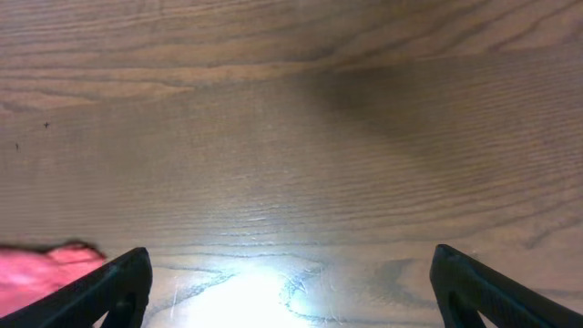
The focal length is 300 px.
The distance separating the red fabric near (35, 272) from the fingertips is 33 centimetres.
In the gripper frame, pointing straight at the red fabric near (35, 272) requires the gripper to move down.
